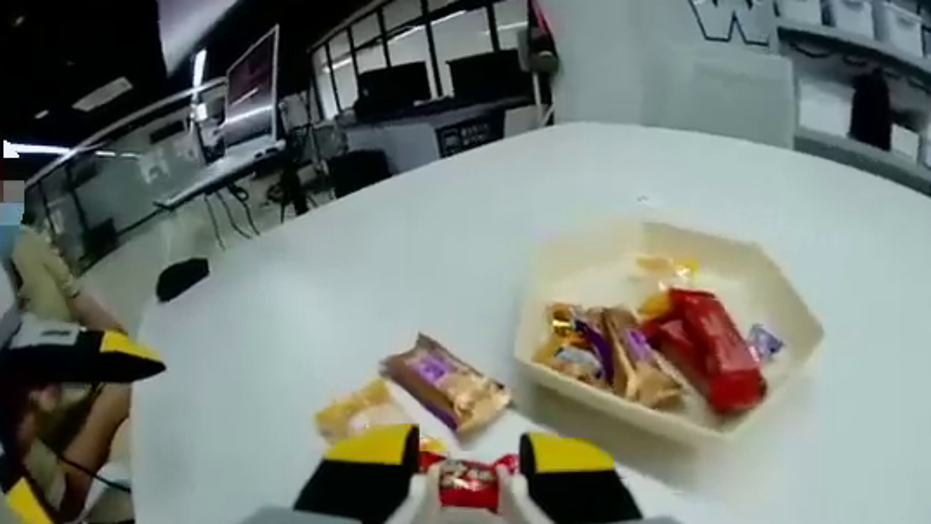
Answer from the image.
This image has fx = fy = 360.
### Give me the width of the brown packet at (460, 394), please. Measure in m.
I'd put it at 0.035 m.

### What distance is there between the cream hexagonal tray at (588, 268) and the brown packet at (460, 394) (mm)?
154 mm

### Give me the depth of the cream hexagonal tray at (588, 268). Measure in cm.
That's 28.3 cm.

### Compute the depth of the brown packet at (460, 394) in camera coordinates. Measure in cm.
That's 19.1 cm.

